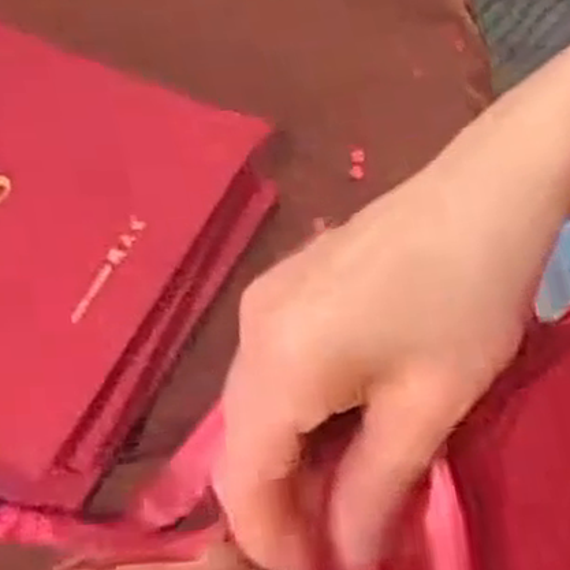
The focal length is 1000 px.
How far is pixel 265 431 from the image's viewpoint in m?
0.252

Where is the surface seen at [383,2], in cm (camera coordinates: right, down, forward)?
(4.2, -12.3, 42.3)

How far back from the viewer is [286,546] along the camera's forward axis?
0.265 meters

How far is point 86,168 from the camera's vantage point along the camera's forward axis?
38.5 cm

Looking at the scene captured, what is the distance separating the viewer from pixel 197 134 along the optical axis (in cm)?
38.4

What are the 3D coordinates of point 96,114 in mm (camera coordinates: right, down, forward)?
(-72, -66, 389)

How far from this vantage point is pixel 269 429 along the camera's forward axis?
9.87 inches

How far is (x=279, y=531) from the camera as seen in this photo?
262mm

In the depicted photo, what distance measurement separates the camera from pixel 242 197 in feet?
1.206

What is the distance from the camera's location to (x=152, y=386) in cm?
36.3

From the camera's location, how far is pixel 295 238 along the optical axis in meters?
0.395
